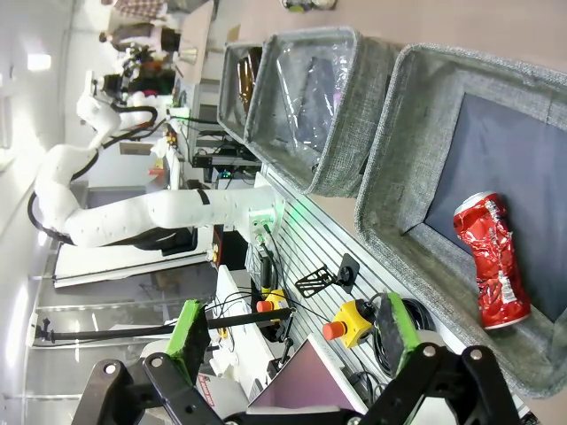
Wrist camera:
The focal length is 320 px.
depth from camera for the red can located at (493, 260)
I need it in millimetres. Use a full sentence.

The range from the camera to the red can located at (493, 260) is 247 mm.

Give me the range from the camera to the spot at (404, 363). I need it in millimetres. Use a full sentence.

The spot at (404, 363) lies at roughly 95 mm from the camera.

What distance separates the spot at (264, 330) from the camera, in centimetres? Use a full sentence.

The spot at (264, 330) has a depth from the camera of 105.4 cm.

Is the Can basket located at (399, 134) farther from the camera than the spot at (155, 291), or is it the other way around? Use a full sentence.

Comparing the spot at (155, 291) and the Can basket located at (399, 134), the more distant object is the spot at (155, 291).

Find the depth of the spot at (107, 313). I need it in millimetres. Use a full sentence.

Along the camera's viewing axis, the spot at (107, 313) is 3012 mm out.

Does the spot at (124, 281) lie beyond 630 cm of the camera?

No

